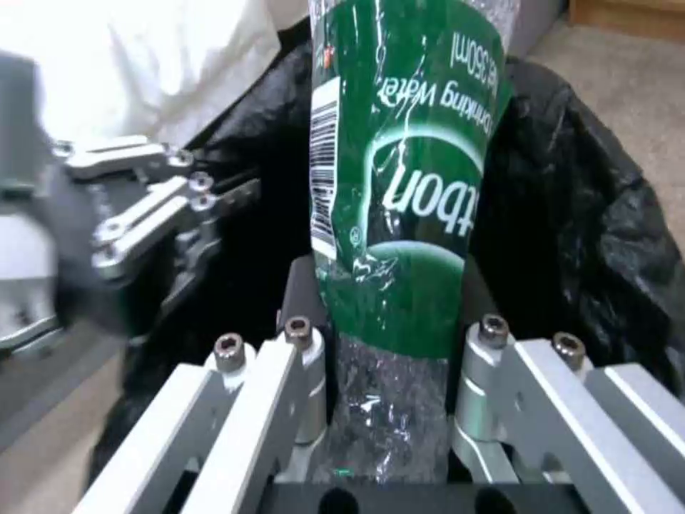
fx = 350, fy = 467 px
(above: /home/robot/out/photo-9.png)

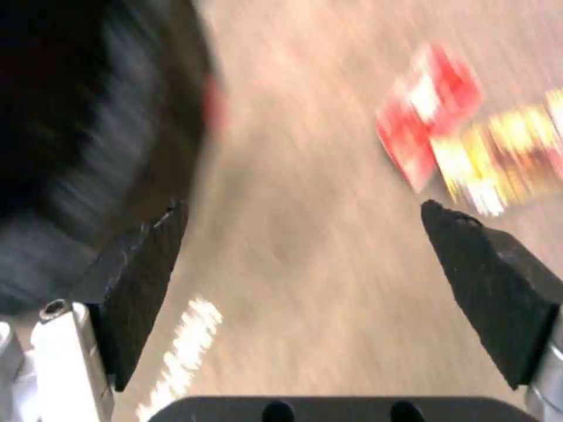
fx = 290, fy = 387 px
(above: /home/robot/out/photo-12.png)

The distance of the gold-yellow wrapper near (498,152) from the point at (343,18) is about 32.7 centimetres.
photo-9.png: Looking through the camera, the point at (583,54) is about 81.9 centimetres away.
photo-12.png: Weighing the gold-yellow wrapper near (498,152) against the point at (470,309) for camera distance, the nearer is the point at (470,309).
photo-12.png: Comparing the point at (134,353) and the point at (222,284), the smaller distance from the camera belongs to the point at (134,353).
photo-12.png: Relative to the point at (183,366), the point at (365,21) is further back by 12.0 centimetres.
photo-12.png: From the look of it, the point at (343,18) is 54.8 centimetres from the camera.
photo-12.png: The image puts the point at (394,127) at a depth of 42.2 centimetres.
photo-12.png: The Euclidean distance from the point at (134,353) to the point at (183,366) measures 36.7 centimetres.
